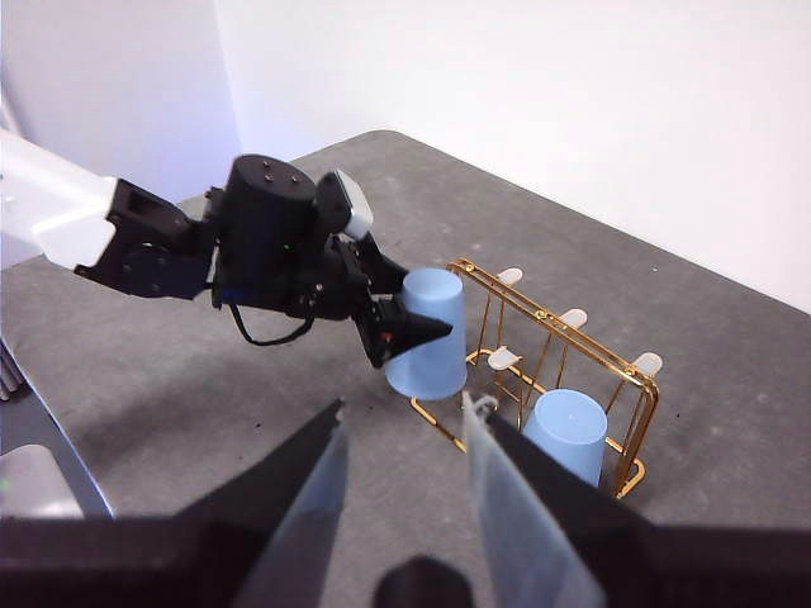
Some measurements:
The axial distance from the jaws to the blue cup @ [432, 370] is 34.5 centimeters.
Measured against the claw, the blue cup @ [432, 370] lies right.
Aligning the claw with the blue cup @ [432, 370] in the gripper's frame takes 1.5 centimeters right and 16.7 centimeters down.
